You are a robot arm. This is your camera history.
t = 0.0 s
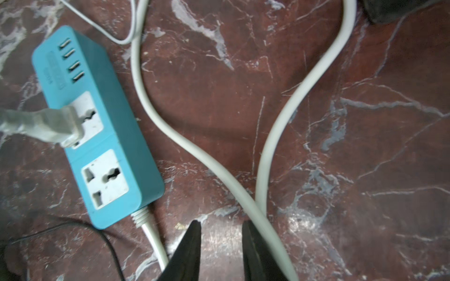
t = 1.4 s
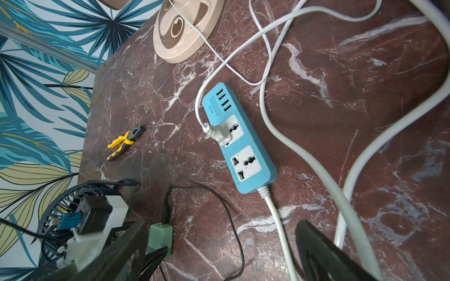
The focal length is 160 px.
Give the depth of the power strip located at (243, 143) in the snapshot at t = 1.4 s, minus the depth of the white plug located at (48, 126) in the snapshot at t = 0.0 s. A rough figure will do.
10 centimetres
